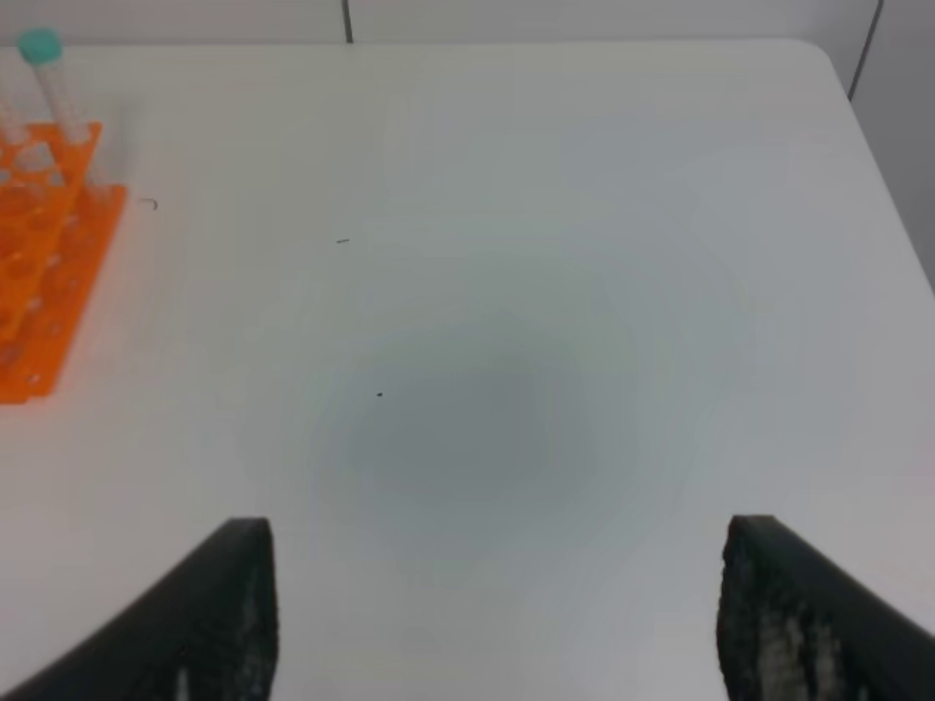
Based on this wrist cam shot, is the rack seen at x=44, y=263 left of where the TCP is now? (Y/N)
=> Y.
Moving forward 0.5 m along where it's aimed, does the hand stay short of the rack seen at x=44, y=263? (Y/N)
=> N.
